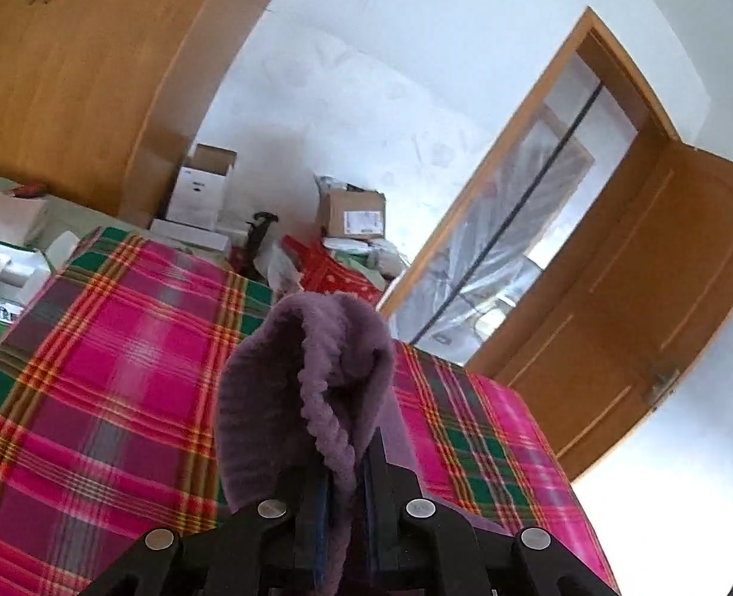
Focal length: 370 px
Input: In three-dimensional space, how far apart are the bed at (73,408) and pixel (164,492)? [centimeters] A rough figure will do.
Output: Roughly 9 cm
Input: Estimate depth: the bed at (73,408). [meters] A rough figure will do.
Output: Roughly 0.19 m
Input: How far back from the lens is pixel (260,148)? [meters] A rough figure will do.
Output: Roughly 1.18 m
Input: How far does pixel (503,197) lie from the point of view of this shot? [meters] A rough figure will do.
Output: Roughly 1.72 m
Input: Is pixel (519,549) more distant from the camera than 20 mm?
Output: Yes
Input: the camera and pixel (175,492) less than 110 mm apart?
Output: No
